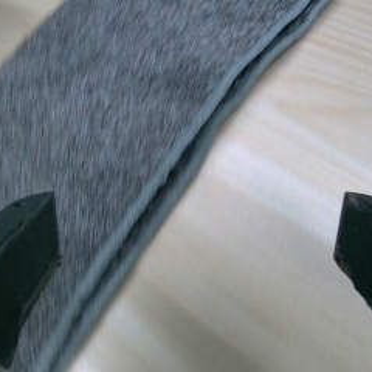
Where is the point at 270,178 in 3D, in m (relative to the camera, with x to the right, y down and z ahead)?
(0.040, -0.003, 0.161)

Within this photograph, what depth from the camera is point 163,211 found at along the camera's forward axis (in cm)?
15.7

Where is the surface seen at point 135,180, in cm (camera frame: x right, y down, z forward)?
(-2.5, -0.3, 16.4)

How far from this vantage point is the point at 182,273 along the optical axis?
0.144 metres

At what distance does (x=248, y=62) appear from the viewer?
191 mm

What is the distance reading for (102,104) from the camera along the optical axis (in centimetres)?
18.6

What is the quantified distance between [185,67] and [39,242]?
0.145 m

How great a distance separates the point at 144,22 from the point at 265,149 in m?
0.114

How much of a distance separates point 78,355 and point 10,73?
0.167 meters

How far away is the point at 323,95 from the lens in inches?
7.10

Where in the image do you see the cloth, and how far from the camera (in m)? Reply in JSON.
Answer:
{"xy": [182, 163], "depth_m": 0.167}

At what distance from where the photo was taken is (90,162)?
17.0cm

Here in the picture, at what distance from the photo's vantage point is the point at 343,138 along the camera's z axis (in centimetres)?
16.8

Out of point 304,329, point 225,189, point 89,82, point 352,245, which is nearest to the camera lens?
point 352,245

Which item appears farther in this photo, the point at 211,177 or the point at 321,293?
the point at 211,177

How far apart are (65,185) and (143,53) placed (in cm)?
9.4

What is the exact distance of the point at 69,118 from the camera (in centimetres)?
18.3

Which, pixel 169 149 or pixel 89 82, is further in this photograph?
pixel 89 82
